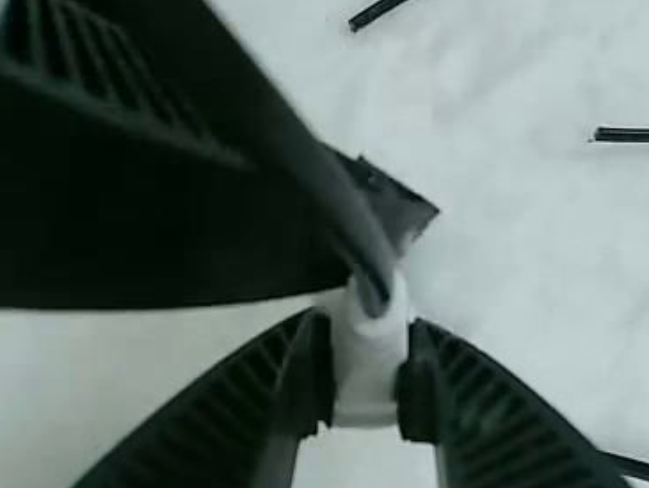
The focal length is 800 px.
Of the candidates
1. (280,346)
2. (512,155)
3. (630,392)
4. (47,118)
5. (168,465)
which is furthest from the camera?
(512,155)

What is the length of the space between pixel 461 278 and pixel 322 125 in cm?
6.3

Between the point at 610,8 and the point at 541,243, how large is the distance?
84 mm

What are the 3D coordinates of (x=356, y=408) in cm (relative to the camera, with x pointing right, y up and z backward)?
(0.5, -2.6, -12.7)

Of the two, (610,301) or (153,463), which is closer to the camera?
(153,463)

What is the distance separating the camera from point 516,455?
9.6 cm

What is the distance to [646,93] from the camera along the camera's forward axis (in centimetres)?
23.0

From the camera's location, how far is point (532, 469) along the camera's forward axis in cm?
9.4

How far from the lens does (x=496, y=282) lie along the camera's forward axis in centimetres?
21.3

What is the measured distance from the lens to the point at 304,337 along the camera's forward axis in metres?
0.119

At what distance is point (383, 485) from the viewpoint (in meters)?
0.197

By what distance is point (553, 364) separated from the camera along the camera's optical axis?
0.667ft

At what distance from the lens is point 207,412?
106 millimetres

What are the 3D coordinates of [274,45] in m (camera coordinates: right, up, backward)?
(-0.015, 0.062, -0.250)

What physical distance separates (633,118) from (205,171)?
0.593 feet

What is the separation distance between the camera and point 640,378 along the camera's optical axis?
200 mm

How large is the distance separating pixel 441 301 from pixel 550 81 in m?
0.077

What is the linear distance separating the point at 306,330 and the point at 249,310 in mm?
99

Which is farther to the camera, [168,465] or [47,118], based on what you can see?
[168,465]

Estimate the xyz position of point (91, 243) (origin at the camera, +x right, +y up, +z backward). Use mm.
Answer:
(-22, 0, -80)

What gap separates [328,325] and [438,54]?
0.142m

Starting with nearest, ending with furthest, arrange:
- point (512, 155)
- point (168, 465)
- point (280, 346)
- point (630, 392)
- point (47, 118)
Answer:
point (47, 118), point (168, 465), point (280, 346), point (630, 392), point (512, 155)
